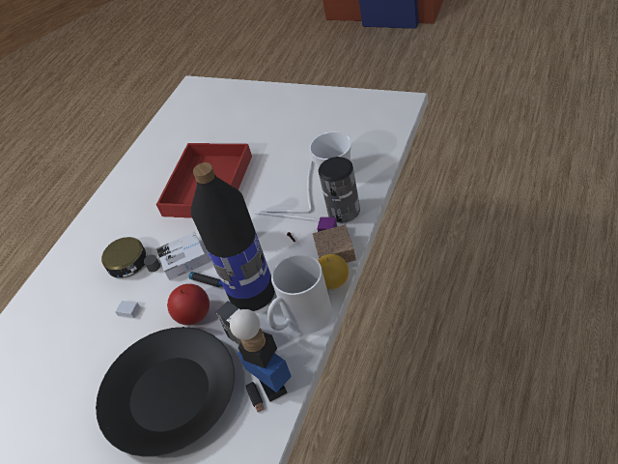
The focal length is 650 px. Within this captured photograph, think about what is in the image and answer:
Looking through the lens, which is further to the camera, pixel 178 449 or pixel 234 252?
pixel 234 252

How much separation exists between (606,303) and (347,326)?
30.65 inches

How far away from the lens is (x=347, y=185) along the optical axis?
1.220 metres

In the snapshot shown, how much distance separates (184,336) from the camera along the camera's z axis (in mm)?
1152

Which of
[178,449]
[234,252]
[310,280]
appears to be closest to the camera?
[178,449]

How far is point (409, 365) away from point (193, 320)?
0.937 metres

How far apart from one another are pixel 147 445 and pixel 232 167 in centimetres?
65.3

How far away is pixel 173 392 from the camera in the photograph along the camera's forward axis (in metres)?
1.095

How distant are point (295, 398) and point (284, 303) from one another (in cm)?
15.5

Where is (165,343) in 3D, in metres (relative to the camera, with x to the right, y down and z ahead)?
(-0.253, 0.197, 1.154)

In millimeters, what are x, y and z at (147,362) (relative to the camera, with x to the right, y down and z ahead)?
(-283, 227, 1142)

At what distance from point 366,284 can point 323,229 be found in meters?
0.921

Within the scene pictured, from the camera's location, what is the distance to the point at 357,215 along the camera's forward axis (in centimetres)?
129.2

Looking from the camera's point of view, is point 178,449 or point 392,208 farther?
point 392,208

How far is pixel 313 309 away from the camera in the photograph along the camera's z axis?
3.566 ft

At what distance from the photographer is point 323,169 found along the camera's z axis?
1.225 meters

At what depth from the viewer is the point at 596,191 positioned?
7.317ft

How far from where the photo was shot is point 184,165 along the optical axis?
1480 mm

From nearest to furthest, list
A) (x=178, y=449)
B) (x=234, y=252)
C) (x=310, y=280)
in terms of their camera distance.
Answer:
1. (x=178, y=449)
2. (x=234, y=252)
3. (x=310, y=280)

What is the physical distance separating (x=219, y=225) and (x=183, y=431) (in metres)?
0.332

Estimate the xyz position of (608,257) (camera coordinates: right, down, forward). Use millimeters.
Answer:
(940, 80, 2040)

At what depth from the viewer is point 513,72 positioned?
275.7 cm
